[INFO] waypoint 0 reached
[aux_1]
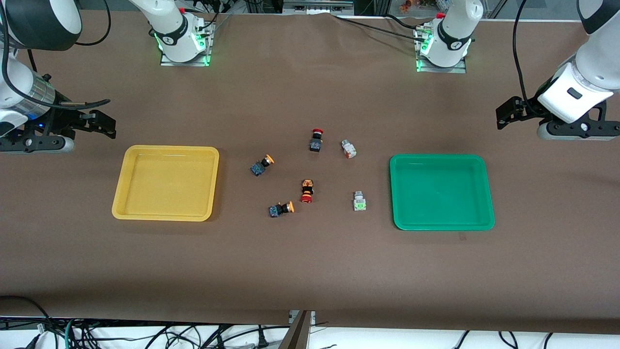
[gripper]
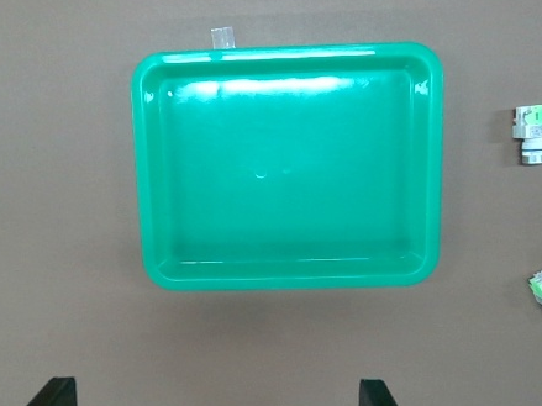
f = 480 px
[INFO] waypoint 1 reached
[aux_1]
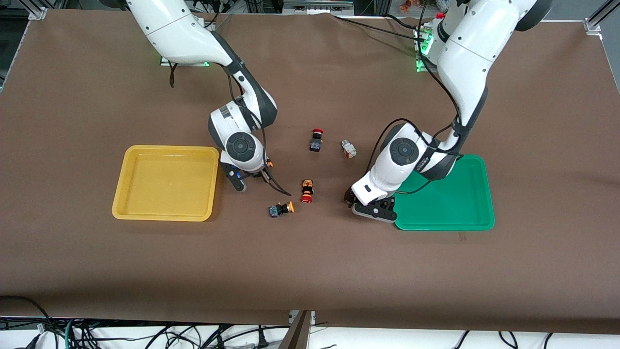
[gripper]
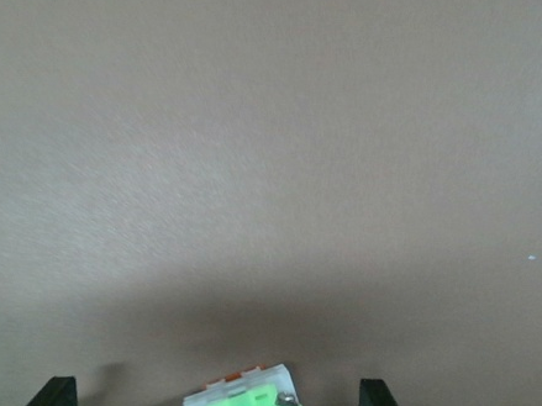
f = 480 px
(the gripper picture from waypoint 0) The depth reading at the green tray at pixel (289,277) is 54.2 cm.
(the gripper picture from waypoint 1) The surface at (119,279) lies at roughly 17.1 cm from the camera.
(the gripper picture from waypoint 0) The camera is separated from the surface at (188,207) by 55.5 cm.
